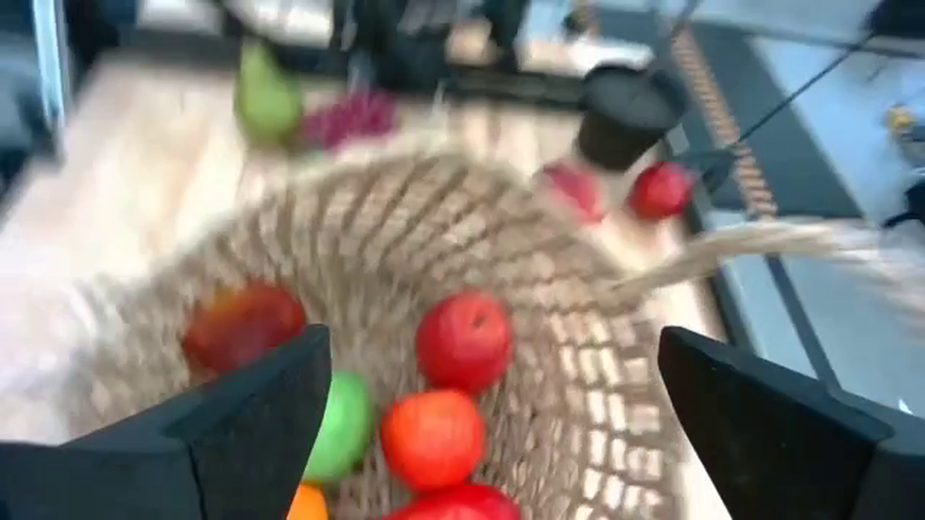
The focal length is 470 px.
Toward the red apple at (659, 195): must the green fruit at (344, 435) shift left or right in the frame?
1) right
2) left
1)
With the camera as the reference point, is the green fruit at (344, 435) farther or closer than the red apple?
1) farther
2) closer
2)
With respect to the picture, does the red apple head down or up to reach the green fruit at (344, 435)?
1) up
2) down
2)
